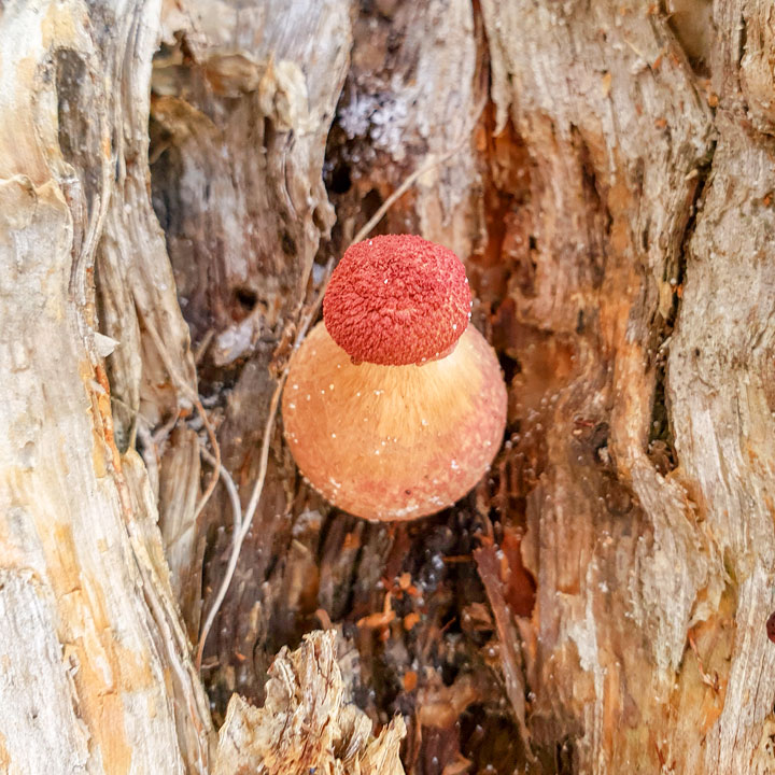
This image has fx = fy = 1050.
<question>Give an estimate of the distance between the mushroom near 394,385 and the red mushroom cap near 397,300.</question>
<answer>Just about 21 mm.</answer>
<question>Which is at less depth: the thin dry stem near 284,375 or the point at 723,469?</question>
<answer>The point at 723,469.</answer>
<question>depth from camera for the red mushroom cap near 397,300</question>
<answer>The red mushroom cap near 397,300 sits about 149 mm away.</answer>
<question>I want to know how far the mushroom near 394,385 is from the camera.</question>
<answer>It's 166 mm away.</answer>
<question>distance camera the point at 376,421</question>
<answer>169 mm.</answer>
